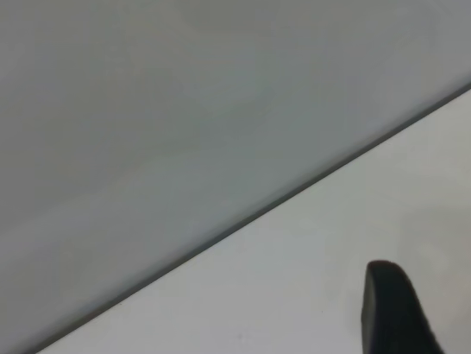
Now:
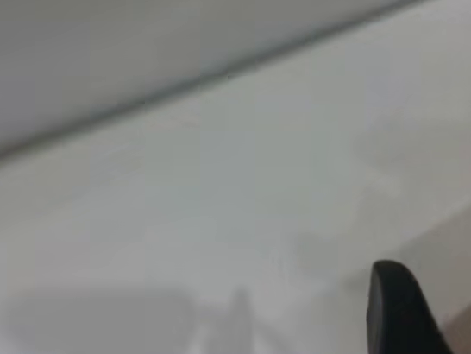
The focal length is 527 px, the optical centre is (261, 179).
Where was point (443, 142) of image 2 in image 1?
[432, 268]
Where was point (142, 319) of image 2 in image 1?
out of view
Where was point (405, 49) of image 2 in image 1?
[383, 183]
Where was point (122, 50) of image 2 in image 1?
[121, 233]
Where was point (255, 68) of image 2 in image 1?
[248, 220]
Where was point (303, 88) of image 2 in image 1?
[292, 233]
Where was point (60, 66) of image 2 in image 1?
[68, 258]
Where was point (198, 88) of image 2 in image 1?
[197, 246]
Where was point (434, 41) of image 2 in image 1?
[409, 172]
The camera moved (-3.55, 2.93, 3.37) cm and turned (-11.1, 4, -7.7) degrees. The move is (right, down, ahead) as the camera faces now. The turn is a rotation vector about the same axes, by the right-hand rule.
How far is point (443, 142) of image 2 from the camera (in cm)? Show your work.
Same point in image 1: (432, 268)
Lens distortion: small
With the camera's turn undone = (432, 268) rotated by (11.1, -4, 7.7) degrees = (383, 183)
Disparity in x = 383 - 443 = -60 px
Pixels from centre = 383 - 261 = 122 px
Depth = (focal length × move right - pixels from centre × move ahead) / disparity = (527 × (-3.55) - 122 × 3.37) / (-60) = (-1870.85 - 411.14) / (-60) = -2281.99 / (-60) = 38.0 cm
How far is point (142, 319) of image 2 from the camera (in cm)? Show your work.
Same point in image 1: out of view, so can't triangulate
Estimated depth ≈ 29.7 cm
